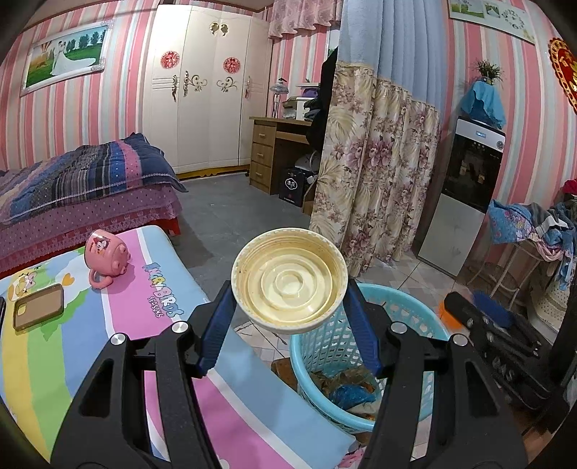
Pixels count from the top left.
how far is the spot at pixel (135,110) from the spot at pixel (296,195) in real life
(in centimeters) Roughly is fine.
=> 234 centimeters.
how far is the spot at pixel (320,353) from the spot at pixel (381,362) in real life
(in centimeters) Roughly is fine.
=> 39 centimeters.
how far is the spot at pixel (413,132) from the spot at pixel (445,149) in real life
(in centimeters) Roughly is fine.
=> 73 centimeters.
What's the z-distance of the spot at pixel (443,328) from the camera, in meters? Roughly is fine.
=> 0.26 meters.
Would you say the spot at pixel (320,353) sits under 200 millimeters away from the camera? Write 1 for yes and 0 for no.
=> 0
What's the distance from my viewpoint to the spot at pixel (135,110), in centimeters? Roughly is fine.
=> 201 centimeters.
